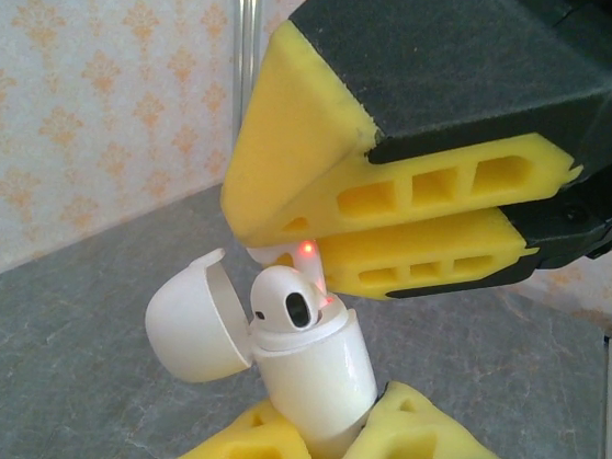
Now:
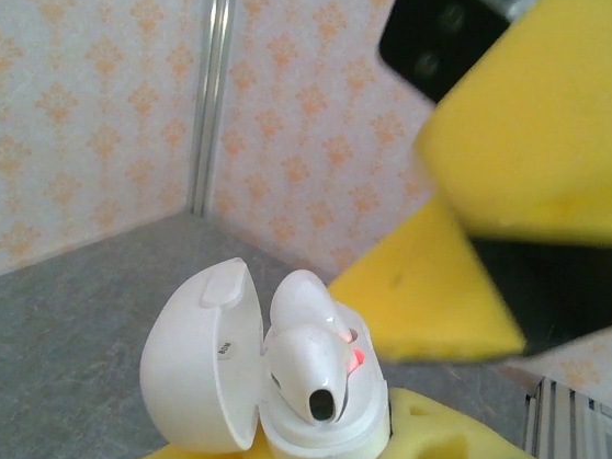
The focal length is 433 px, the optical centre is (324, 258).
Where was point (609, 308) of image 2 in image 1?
moved
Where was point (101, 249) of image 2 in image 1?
[155, 217]
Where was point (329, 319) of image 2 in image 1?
moved
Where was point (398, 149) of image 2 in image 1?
hidden
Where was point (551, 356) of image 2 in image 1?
out of view
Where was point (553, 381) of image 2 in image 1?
out of view
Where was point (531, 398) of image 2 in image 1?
[610, 339]
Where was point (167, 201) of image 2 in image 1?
[214, 169]
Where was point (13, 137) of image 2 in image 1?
[65, 109]
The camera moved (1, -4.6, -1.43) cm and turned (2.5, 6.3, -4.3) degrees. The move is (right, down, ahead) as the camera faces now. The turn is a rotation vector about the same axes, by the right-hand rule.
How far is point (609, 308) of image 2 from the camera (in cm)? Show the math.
Match in image 1: it moved, so can't triangulate
Depth by eye: about 12.3 cm
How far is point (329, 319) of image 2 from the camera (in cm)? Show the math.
Match in image 1: it moved, so can't triangulate
Depth by eye: about 7.1 cm
